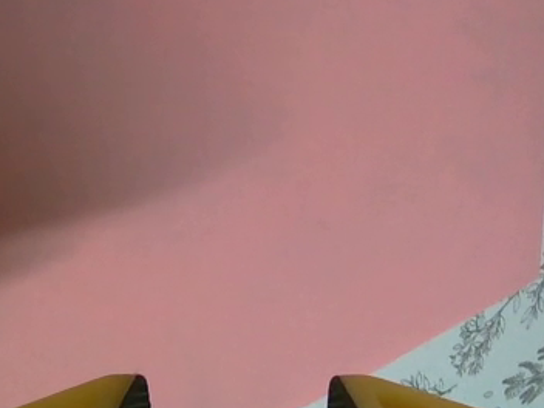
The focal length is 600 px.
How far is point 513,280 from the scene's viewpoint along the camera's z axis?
0.725ft

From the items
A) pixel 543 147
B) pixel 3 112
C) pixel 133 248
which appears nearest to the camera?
pixel 3 112

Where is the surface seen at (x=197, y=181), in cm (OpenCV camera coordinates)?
(-1.7, -0.5, 13.3)

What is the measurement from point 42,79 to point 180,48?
30 millimetres

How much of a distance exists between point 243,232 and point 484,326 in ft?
0.37

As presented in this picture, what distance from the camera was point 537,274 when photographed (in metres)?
0.23

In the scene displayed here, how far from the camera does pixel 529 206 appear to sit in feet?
0.71

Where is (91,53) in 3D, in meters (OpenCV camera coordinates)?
(-0.035, -0.029, 0.113)

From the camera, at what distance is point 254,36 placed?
134 millimetres

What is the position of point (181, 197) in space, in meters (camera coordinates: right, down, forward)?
(-0.020, -0.002, 0.132)

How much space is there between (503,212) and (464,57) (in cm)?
5.8

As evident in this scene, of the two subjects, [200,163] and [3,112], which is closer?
[3,112]

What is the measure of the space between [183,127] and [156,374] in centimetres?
5.7

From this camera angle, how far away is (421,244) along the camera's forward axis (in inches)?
7.29

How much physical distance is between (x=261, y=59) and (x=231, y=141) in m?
0.02

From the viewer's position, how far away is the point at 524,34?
0.637ft

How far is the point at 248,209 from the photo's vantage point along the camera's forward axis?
0.14 m

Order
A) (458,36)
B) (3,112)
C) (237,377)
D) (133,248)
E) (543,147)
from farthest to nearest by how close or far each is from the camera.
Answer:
(543,147), (458,36), (237,377), (133,248), (3,112)

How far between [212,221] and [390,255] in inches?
2.49

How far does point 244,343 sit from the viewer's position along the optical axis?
0.15 metres

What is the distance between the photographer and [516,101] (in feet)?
0.66

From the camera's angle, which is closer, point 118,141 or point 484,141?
point 118,141

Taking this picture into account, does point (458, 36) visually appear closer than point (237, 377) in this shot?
No
